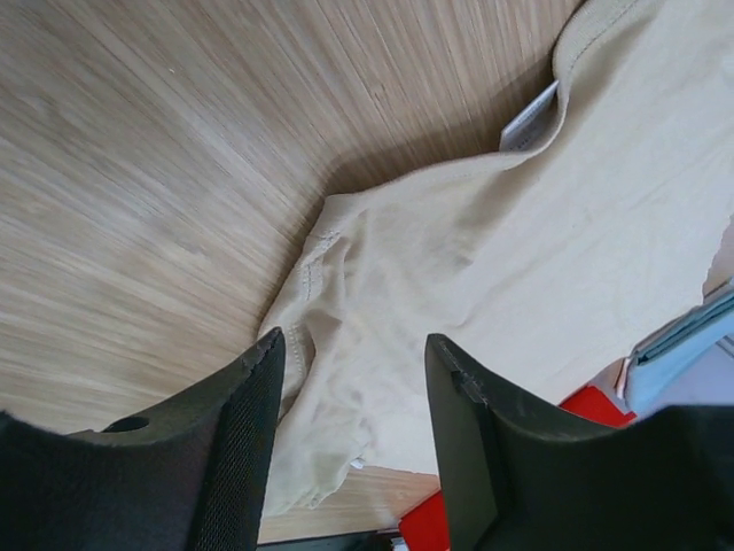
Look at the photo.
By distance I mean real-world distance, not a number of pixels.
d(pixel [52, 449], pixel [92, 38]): 0.111 m
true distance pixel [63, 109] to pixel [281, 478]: 0.290 m
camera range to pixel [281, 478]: 0.333 m
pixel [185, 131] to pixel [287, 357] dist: 0.140 m
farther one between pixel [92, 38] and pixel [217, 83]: Pixel [217, 83]
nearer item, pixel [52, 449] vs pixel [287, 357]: Pixel [52, 449]
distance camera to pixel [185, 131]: 0.138 m
